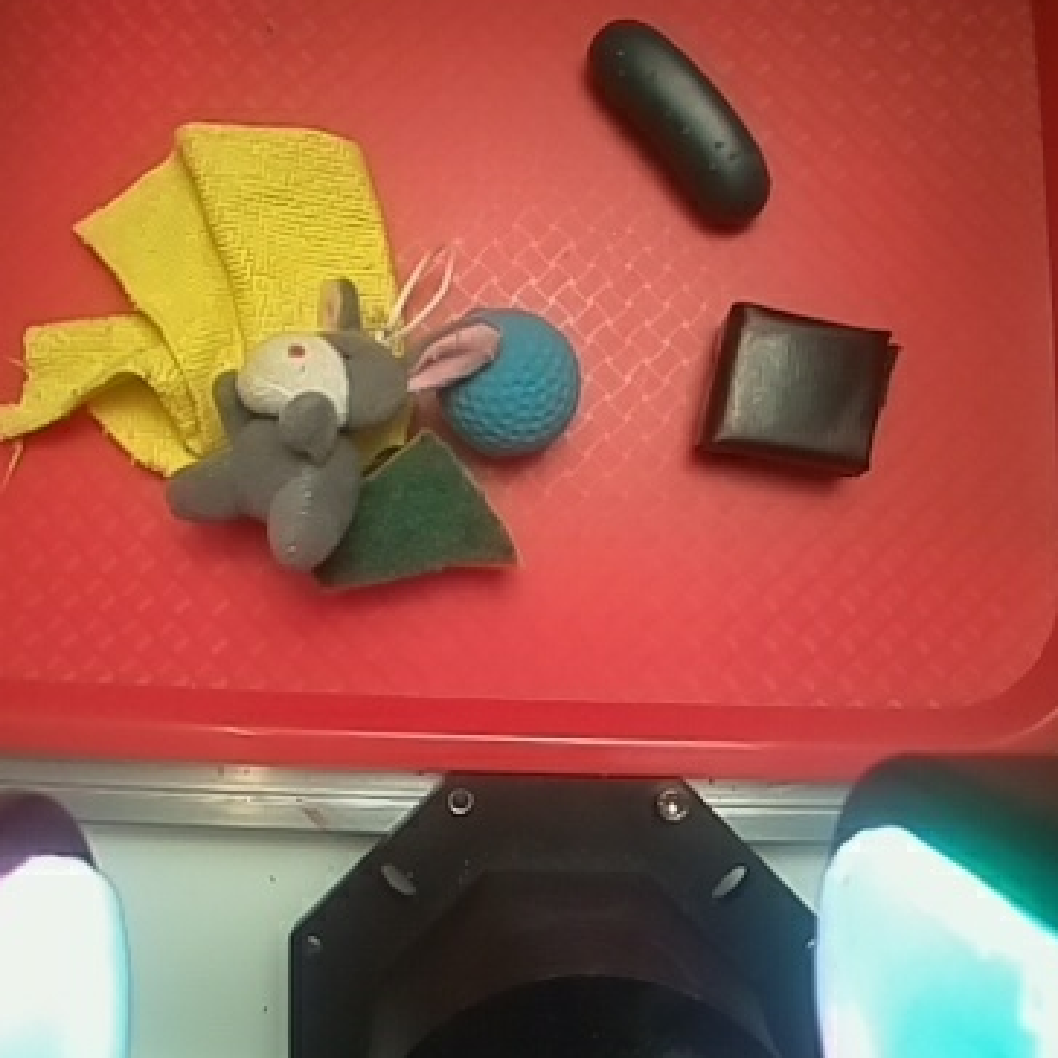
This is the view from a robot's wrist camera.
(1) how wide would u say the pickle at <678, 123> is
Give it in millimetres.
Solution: ~27 millimetres
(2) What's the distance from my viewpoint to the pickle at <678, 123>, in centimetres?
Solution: ~28 centimetres
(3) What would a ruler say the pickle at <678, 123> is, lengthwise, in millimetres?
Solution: ~72 millimetres
